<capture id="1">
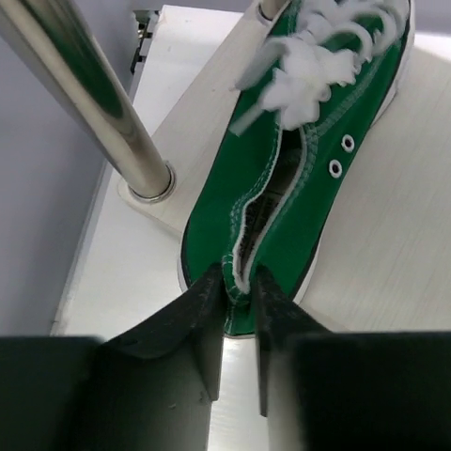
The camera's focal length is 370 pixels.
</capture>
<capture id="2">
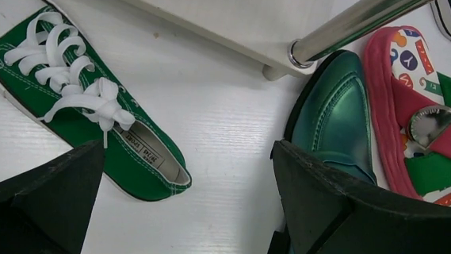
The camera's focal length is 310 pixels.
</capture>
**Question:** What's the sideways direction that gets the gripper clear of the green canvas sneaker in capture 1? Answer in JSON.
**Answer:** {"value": "left"}

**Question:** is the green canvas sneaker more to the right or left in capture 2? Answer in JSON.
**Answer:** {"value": "left"}

